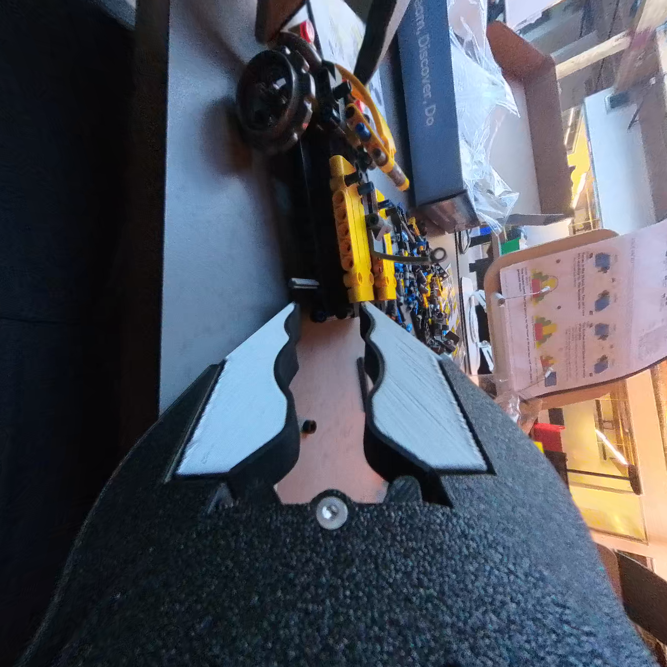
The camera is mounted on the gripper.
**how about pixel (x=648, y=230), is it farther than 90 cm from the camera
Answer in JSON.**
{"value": false}

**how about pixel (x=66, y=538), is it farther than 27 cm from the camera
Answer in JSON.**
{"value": false}

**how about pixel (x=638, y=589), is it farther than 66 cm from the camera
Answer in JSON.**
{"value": true}

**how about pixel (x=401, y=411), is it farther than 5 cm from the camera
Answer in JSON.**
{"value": true}

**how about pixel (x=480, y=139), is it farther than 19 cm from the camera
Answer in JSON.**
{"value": true}

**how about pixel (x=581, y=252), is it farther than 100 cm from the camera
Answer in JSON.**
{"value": false}

